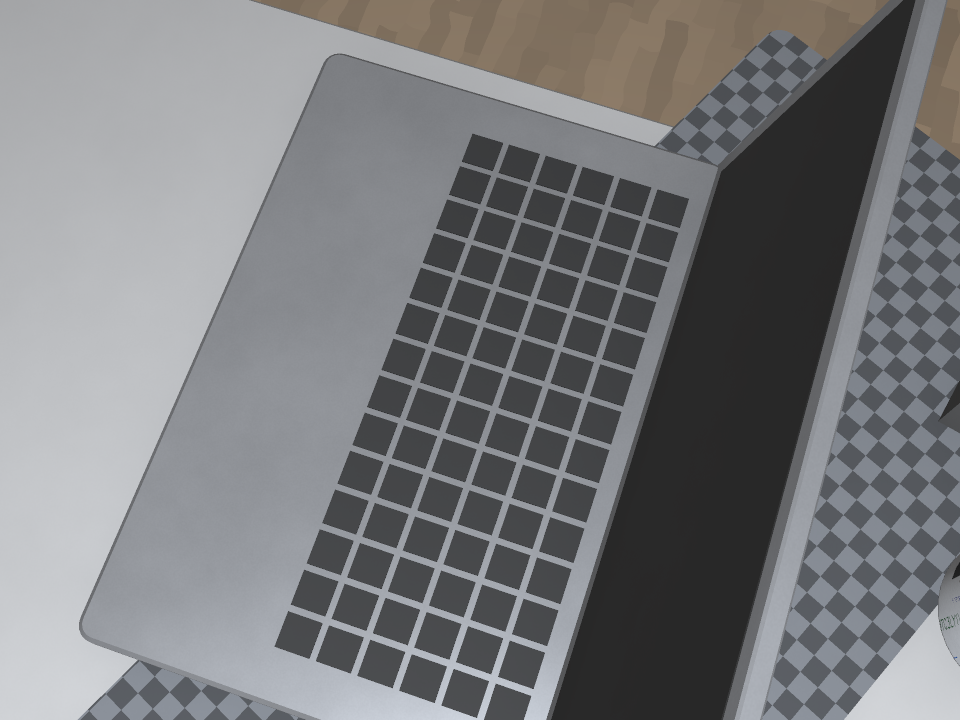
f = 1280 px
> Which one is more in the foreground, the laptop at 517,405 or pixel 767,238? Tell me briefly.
pixel 767,238
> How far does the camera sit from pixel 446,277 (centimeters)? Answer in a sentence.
I'd say 60.8 centimeters.
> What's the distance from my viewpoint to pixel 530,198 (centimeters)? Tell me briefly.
Somewhere near 62.2 centimeters.
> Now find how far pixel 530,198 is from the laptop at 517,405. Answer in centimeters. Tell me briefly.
Straight line: 10.5 centimeters.
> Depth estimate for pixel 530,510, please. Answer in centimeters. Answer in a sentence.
The depth is 57.2 centimeters.
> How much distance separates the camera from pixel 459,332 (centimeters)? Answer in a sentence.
I'd say 59.9 centimeters.
